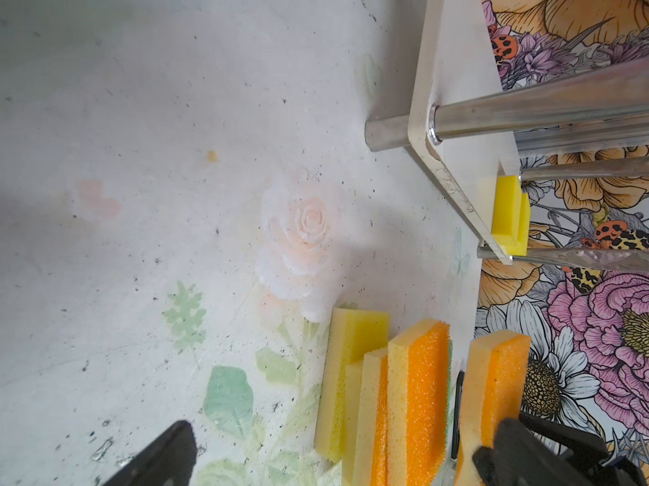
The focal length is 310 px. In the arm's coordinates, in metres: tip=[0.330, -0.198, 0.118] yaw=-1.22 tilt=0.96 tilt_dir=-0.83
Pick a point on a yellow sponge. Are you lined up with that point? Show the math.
Yellow sponge: pixel (499, 350)
Spot straight below the gripper: (179, 348)
Gap right in the image ≈ 0.143 m
Gap up in the image ≈ -0.018 m
Image right, in the arm's axes = (cos(yaw), sin(yaw)) = (cos(-1.22), sin(-1.22)) = (0.344, -0.939)
Image up, in the arm's axes = (-sin(yaw), cos(yaw)) = (0.939, 0.344)
Move = gap right × image right + gap up × image up = 0.143 × (0.344, -0.939) + (-0.018) × (0.939, 0.344) = (0.032, -0.140) m
Goal = tip + move = (0.330, -0.198) + (0.032, -0.140) = (0.362, -0.338) m
Length of the move = √(0.032² + (-0.140)²) = 0.144 m
Lined up (within 0.02 m)? 0.144 ≥ 0.02, so no
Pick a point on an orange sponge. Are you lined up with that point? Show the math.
Orange sponge: pixel (420, 347)
Spot straight below the gripper: (179, 348)
Gap right in the image ≈ 0.120 m
Gap up in the image ≈ -0.019 m
Image right, in the arm's axes = (cos(yaw), sin(yaw)) = (cos(-1.22), sin(-1.22)) = (0.344, -0.939)
Image up, in the arm's axes = (-sin(yaw), cos(yaw)) = (0.939, 0.344)
Move = gap right × image right + gap up × image up = 0.120 × (0.344, -0.939) + (-0.019) × (0.939, 0.344) = (0.023, -0.119) m
Goal = tip + move = (0.330, -0.198) + (0.023, -0.119) = (0.353, -0.317) m
Length of the move = √(0.023² + (-0.119)²) = 0.121 m
Lined up (within 0.02 m)? 0.121 ≥ 0.02, so no
